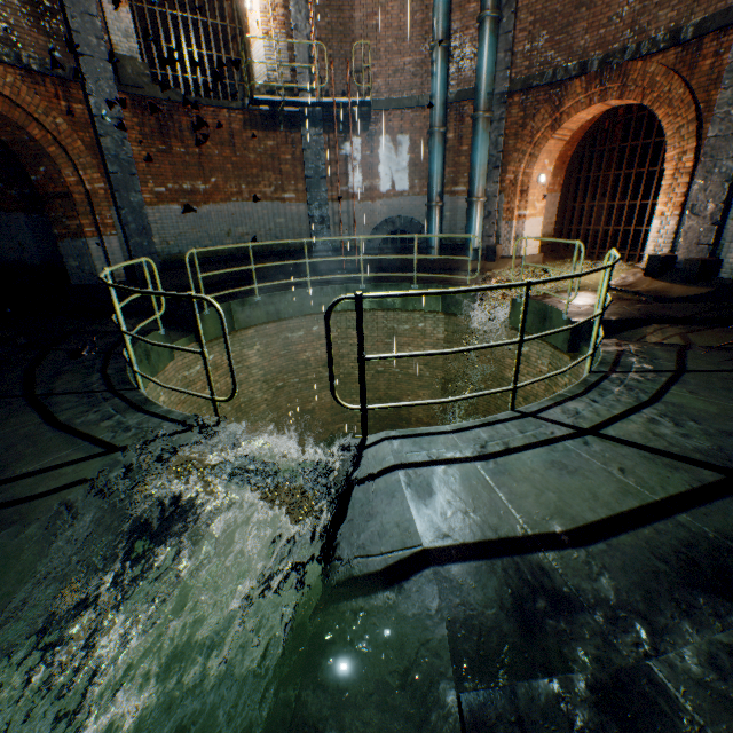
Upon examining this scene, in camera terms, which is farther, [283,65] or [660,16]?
[283,65]

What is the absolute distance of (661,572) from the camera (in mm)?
1925

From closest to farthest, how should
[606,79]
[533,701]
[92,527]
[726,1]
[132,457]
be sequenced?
[533,701] < [92,527] < [132,457] < [726,1] < [606,79]

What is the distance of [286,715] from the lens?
1592 millimetres

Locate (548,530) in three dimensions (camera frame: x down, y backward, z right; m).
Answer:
(0.98, -2.19, 1.09)

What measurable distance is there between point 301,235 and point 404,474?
37.4 feet

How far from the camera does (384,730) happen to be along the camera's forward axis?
1.42 meters

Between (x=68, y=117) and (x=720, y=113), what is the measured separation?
13253mm

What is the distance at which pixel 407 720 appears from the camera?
4.69ft

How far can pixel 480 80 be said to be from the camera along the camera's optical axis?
987 centimetres

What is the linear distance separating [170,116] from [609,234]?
1330 cm

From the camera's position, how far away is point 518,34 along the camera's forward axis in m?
9.55

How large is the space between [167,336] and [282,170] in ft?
24.5

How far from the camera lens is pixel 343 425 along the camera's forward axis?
1204 cm

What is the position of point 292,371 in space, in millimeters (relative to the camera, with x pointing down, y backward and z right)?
(150, -10680, -2153)

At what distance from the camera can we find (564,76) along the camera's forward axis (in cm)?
911

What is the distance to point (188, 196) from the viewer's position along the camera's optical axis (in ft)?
34.4

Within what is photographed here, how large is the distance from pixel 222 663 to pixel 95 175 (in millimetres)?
10656

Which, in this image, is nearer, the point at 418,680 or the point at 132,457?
the point at 418,680

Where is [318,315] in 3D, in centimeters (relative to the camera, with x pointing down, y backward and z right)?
(-145, -1041, -135)

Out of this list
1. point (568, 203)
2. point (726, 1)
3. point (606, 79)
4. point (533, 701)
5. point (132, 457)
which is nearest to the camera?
point (533, 701)

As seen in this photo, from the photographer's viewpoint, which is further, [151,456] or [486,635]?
[151,456]

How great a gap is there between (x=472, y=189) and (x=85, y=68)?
9.86 m
